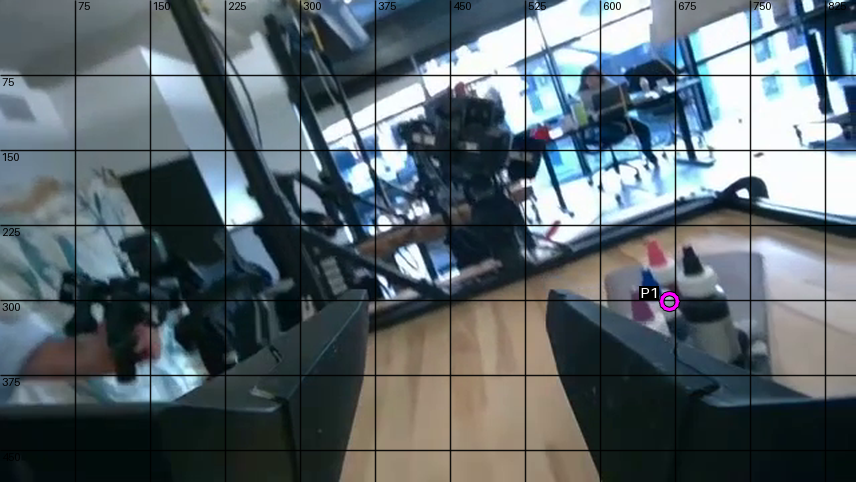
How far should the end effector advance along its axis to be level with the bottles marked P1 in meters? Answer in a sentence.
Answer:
Looking down the gripper's axis, the fingertips are behind the bottles marked P1 by 0.200 meters.
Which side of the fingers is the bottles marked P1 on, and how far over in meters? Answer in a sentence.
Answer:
Compared with the fingertips, the bottles marked P1 sits off to the side by 0.176 meters to the right.
